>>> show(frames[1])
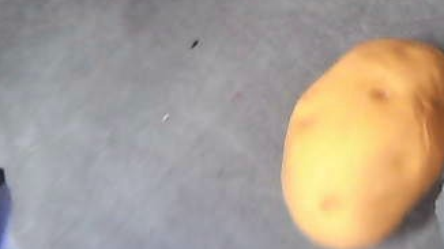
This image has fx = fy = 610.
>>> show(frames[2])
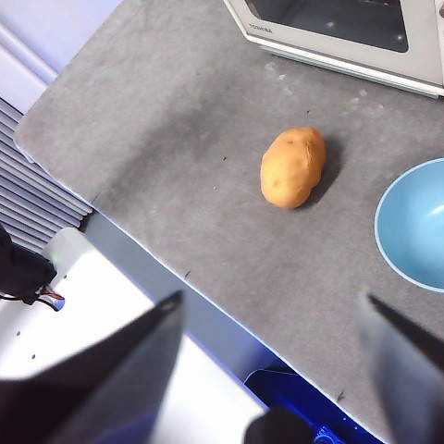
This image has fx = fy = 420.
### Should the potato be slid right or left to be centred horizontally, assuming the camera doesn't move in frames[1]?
left

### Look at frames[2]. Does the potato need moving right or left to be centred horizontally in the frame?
left

